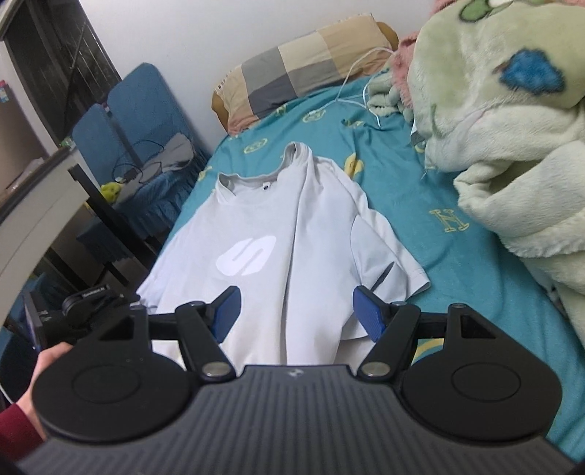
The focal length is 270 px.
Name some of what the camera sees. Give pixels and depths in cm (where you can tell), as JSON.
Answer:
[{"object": "fluffy green blanket", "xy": [505, 121], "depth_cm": 14.9}, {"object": "white cable", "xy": [347, 101]}, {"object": "plaid pillow", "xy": [300, 69], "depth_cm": 84.3}, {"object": "white T-shirt", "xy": [263, 234], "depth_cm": 36.0}]

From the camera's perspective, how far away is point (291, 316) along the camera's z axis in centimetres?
24.6

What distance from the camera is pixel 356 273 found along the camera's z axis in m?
0.251

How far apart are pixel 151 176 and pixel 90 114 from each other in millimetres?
676

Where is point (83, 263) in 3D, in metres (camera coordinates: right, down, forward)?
(-1.344, 0.225, 1.310)

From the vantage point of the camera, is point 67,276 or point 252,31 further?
point 67,276

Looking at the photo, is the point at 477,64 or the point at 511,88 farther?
the point at 477,64

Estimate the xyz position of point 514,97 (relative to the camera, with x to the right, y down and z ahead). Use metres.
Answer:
(0.163, -0.098, 0.138)

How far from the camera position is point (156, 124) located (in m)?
1.177

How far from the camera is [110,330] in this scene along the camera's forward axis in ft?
0.220

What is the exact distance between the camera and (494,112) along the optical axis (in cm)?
15.8

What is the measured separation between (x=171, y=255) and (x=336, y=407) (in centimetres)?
47.4

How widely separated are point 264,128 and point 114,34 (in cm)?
107.5

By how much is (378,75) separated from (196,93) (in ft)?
2.980

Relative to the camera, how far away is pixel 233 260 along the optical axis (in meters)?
0.355

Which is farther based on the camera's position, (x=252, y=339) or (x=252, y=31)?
(x=252, y=31)

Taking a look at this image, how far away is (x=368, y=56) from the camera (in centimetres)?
79.7

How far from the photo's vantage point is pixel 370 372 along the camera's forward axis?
56 mm
